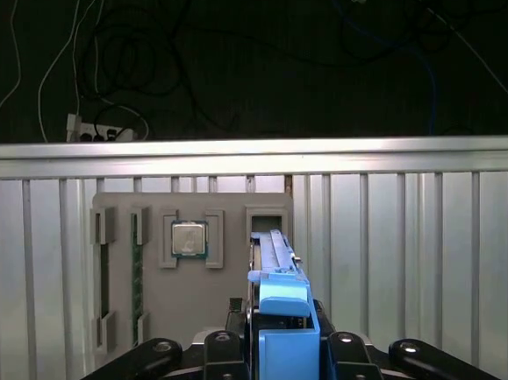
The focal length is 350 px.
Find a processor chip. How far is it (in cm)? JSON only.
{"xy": [189, 233], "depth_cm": 34.7}
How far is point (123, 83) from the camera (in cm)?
120.0
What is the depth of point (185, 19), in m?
1.188
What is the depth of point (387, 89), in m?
1.193
